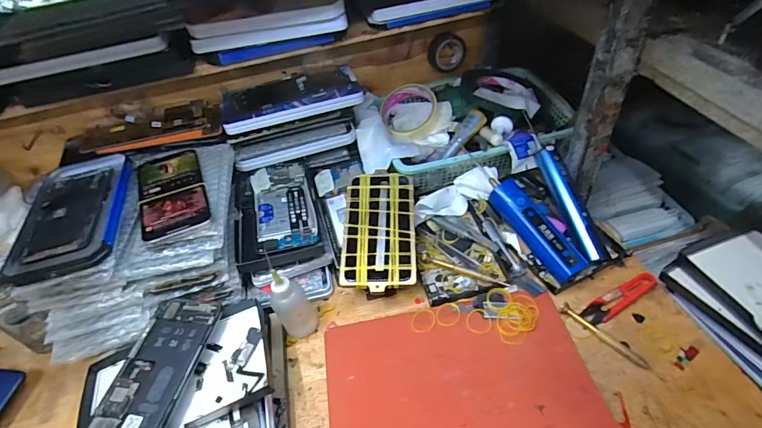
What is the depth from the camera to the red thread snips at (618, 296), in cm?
45.6
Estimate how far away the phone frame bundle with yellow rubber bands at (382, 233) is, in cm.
50.4
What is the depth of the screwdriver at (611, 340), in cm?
42.8
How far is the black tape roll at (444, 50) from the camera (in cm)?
63.9
